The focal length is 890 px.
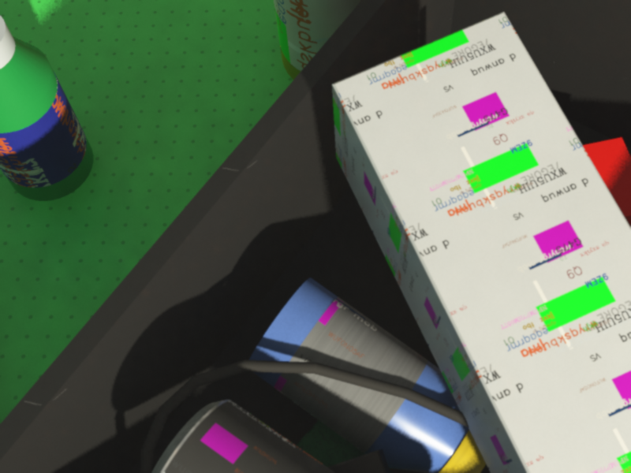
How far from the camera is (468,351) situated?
0.303 meters

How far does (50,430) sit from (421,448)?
0.148 m

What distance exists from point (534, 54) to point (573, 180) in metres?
0.189

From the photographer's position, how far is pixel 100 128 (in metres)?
0.531

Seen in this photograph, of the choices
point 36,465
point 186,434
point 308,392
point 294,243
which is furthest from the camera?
point 294,243

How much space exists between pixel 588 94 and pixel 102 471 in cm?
31.8

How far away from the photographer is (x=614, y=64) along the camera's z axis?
18.03 inches

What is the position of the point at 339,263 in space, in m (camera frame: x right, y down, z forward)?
(0.013, 0.015, 0.477)

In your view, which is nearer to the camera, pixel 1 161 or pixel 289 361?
pixel 289 361

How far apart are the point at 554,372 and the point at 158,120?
31.3cm

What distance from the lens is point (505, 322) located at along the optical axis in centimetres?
30.5

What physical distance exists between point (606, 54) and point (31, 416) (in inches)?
12.82

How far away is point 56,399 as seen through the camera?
0.331 m

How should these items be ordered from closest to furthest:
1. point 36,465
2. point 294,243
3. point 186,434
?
point 186,434 < point 36,465 < point 294,243

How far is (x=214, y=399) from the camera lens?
446 mm

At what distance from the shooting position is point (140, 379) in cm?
38.7

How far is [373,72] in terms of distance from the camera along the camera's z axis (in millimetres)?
335

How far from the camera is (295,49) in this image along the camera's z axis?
1.671 feet

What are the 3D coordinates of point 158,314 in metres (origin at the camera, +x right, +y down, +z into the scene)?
(-0.065, 0.032, 0.369)

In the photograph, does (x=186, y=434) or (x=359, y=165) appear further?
(x=359, y=165)

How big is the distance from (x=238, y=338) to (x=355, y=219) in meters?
0.092

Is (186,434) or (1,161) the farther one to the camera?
(1,161)

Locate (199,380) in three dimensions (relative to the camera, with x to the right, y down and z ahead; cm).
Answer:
(-4.6, 5.7, 35.6)
